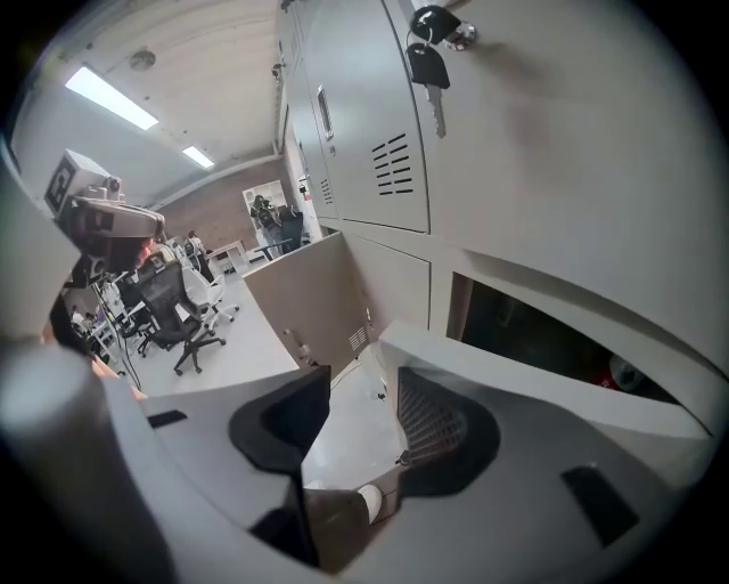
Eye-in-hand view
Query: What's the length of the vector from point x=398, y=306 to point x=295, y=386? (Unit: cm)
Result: 24.0
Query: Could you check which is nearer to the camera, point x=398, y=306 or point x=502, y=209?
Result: point x=502, y=209
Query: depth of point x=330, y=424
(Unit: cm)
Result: 78.2
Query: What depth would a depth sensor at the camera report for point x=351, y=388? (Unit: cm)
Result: 96.6
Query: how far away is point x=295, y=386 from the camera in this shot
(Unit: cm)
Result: 6.8
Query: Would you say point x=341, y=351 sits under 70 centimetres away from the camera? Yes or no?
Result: yes
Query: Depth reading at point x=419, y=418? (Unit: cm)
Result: 7.1
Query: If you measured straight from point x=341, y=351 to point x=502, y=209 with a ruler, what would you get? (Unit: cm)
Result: 52.7
